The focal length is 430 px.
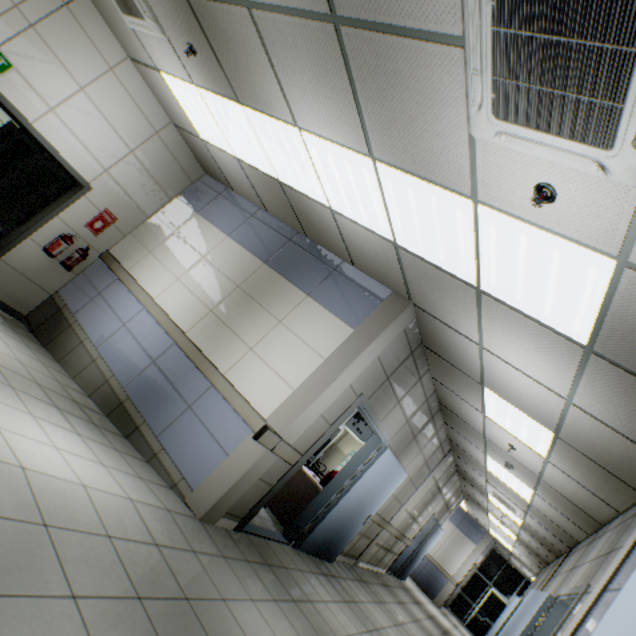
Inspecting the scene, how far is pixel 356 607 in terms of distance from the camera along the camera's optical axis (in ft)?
20.7

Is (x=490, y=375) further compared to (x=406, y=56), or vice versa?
(x=490, y=375)

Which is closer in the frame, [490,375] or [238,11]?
[238,11]

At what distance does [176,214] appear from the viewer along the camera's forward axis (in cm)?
768

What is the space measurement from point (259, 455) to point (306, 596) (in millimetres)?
1958

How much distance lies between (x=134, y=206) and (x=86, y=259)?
46.1 inches

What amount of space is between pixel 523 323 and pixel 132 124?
21.3 ft

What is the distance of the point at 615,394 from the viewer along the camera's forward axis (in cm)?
314

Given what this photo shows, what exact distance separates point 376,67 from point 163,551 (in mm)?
3762

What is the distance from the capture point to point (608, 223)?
2.15m

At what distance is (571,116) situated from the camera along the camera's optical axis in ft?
6.14

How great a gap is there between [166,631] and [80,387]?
4253mm

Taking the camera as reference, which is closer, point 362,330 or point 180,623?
point 180,623

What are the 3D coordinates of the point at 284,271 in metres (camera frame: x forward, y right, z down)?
(6.03, -0.43, -0.63)

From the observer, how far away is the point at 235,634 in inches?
123

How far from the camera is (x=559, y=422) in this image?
427cm

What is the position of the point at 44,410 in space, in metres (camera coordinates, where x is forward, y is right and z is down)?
(4.21, -2.52, 0.87)

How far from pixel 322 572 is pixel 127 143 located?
7.29 meters

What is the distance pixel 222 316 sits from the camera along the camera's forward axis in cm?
594

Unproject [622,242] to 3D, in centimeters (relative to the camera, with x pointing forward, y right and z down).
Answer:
(216, 163, -41)

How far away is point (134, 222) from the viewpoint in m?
7.74

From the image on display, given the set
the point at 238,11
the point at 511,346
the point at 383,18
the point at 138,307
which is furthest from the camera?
the point at 138,307

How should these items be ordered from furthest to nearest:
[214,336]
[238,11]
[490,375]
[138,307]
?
[138,307], [214,336], [490,375], [238,11]
